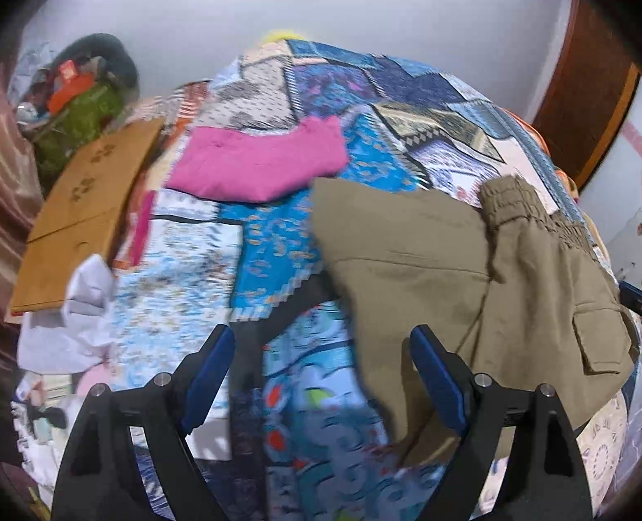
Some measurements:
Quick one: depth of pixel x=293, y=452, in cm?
12.0 cm
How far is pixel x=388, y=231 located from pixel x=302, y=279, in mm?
78 mm
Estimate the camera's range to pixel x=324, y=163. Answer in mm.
290 mm
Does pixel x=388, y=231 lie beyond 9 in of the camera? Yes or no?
No
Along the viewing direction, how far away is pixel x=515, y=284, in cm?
12.5 cm
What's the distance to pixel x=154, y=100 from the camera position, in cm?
61.8 cm
